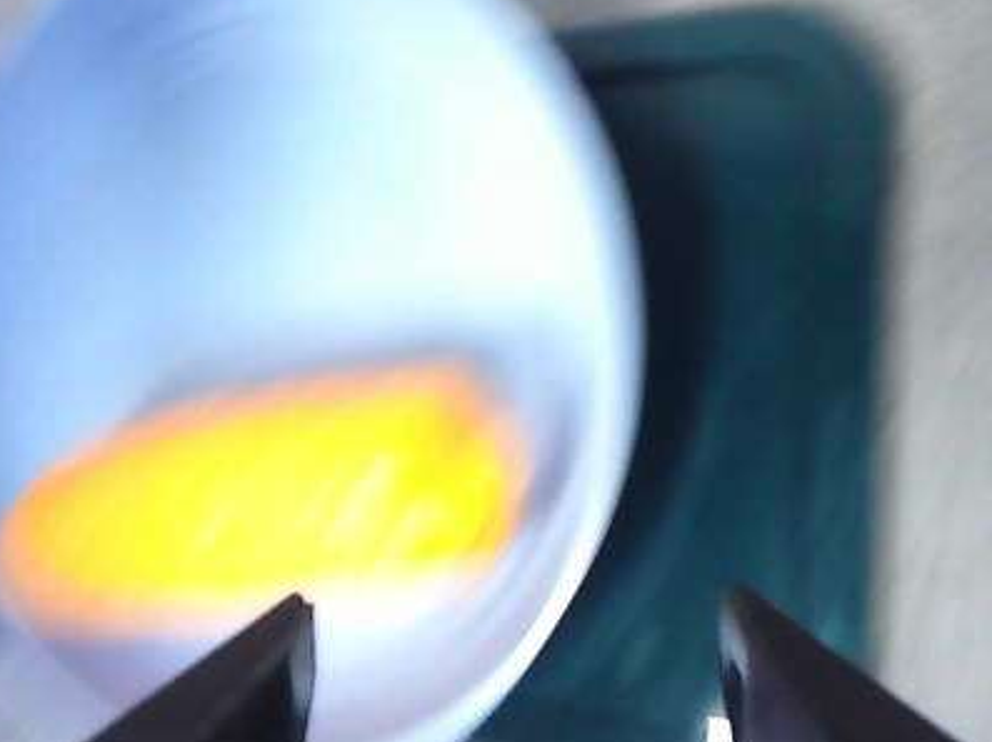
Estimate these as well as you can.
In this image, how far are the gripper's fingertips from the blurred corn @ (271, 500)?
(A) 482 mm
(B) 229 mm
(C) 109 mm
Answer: (C) 109 mm
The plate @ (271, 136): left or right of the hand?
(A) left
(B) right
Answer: (A) left
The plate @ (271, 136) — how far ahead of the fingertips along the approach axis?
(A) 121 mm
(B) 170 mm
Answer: (B) 170 mm
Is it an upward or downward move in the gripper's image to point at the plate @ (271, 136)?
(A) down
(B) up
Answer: (B) up
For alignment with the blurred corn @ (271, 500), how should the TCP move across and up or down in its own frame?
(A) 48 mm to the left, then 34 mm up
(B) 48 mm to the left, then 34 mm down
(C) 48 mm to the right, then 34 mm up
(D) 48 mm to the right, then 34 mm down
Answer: (B) 48 mm to the left, then 34 mm down
